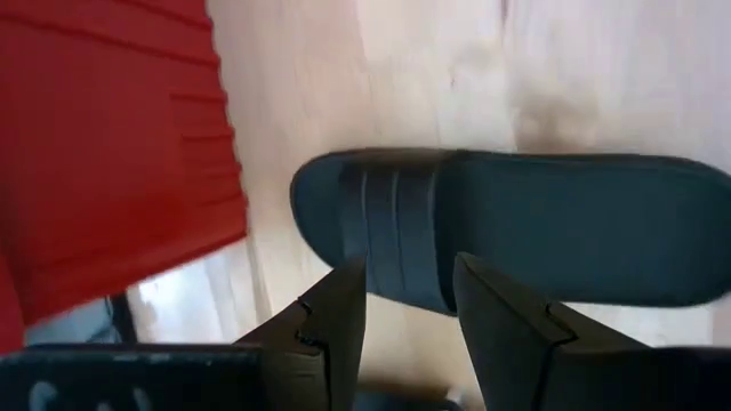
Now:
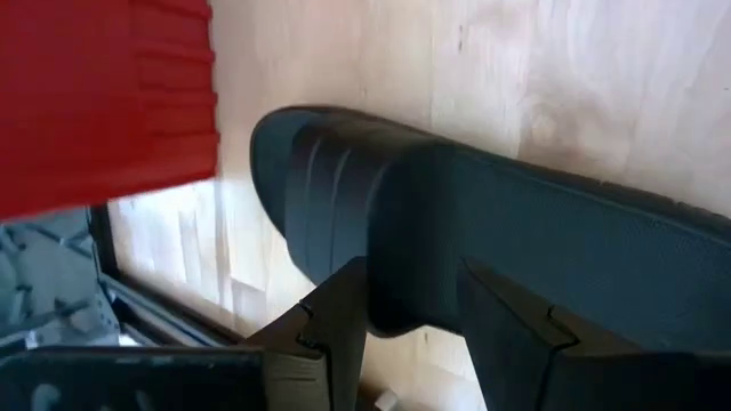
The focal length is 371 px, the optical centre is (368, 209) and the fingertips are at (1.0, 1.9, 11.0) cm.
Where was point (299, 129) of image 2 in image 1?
[343, 167]
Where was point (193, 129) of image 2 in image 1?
[225, 197]
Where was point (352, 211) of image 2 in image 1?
[415, 225]
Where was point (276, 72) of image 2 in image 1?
[296, 132]
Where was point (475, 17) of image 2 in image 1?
[458, 61]
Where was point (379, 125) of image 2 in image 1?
[408, 151]
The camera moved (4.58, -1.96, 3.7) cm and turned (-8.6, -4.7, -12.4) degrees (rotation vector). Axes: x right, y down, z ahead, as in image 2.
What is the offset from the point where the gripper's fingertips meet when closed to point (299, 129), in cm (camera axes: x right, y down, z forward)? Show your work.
Same point in image 1: (343, 167)
Lens distortion: small
With the camera's turn undone = (343, 167) rotated by (8.6, 4.7, 12.4) degrees = (389, 108)
Parallax in x = 389 - 299 = 90 px
Pixels from centre = 389 - 368 = 21 px
Depth = (focal length × move right - pixels from centre × move ahead) / parallax = (371 × 4.58 - 21 × 3.7) / 90 = (1699.18 - 77.7) / 90 = 1621.48 / 90 = 18.0 cm
Right of the camera = (x - centre x) × depth / focal length = (299 - 368) × 18.0 / 371 = -3.3 cm
Down from the camera = (y - centre y) × depth / focal length = (129 - 209) × 18.0 / 371 = -3.9 cm
From the fingertips = (right, down, depth) - fingertips = (-3.3, -3.9, 18.0) - (1.0, 1.9, 11.0) = (-4.3, -5.8, 7.0) cm
If I closed now, would that point be between the fingertips? no
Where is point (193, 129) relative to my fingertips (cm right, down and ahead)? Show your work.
Same point in image 1: (225, 197)
Lens distortion: small
With the camera's turn undone = (225, 197) rotated by (8.6, 4.7, 12.4) degrees = (268, 115)
Parallax in x = 268 - 193 = 75 px
Pixels from centre = 268 - 368 = -100 px
Depth = (focal length × move right - pixels from centre × move ahead) / parallax = (371 × 4.58 - (-100) × 3.7) / 75 = (1699.18 - (-370)) / 75 = 2069.18 / 75 = 27.6 cm
Right of the camera ≈ -13.2 cm
Down from the camera ≈ -6.0 cm
From the fingertips = (right, down, depth) - fingertips = (-13.2, -6.0, 27.6) - (1.0, 1.9, 11.0) = (-14.2, -7.9, 16.6) cm
If I closed now, would that point be between the fingertips? no
